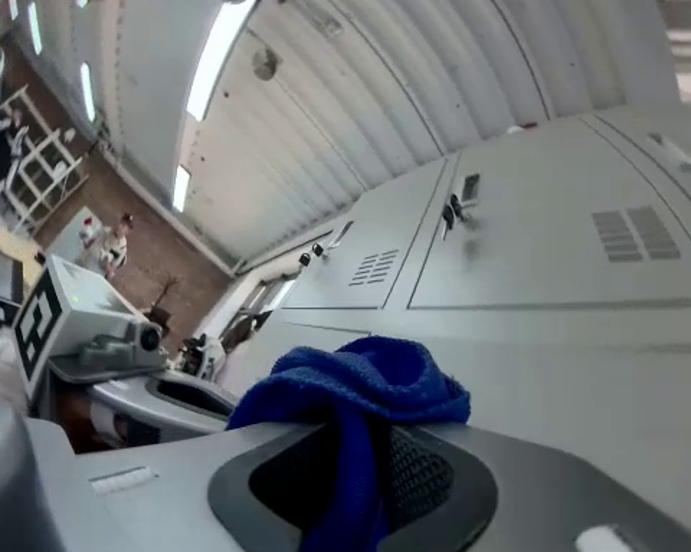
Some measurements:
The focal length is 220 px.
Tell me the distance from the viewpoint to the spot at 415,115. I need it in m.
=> Roughly 1.257 m.
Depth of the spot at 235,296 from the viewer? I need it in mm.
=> Roughly 3691 mm.
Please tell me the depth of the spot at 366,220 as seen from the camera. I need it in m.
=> Roughly 0.469 m.
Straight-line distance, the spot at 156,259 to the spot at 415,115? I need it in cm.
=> Roughly 480.5 cm.
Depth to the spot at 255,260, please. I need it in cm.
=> Roughly 401.6 cm.
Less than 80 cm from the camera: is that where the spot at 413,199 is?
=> Yes.
